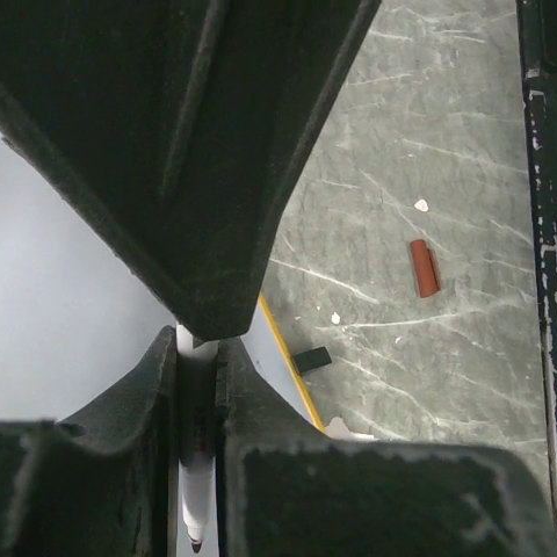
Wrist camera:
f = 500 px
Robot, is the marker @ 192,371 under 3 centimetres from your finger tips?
No
